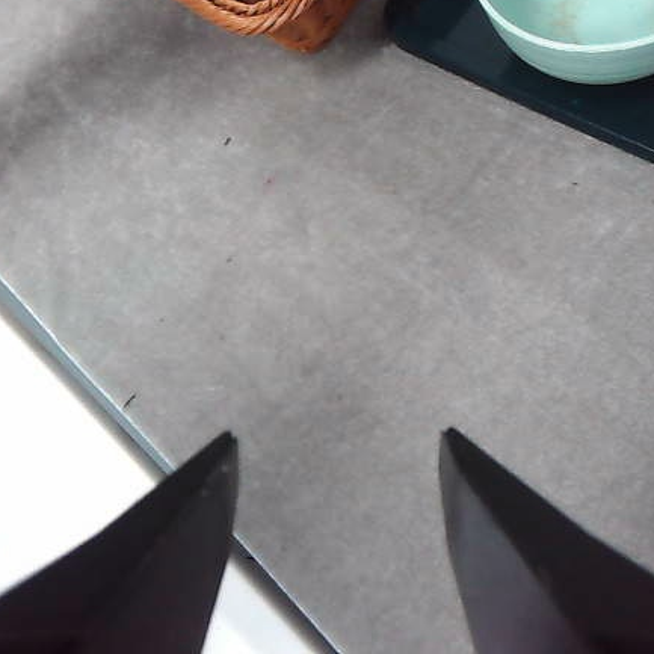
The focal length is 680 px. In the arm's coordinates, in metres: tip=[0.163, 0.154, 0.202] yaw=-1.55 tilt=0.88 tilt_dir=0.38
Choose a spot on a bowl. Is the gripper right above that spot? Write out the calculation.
Bowl: at (592, 5)
Where the gripper would land: (505, 541)
Error right in the image ~ 0.068 m
Error up in the image ~ 0.251 m
Image right, in the arm's axes = (cos(yaw), sin(yaw)) = (cos(-1.55), sin(-1.55)) = (0.021, -1.000)
Image up, in the arm's axes = (-sin(yaw), cos(yaw)) = (1.000, 0.021)
Move = error right * image right + error up * image up = 0.068 * (0.021, -1.000) + 0.251 * (1.000, 0.021) = (0.252, -0.063) m
Goal = tip + move = (0.163, 0.154) + (0.252, -0.063) = (0.415, 0.091) m
Distance to move = sqrt(0.252**2 + (-0.063)**2) = 0.260 m
Lined up (within 0.02 m)? 0.260 >= 0.02, so no
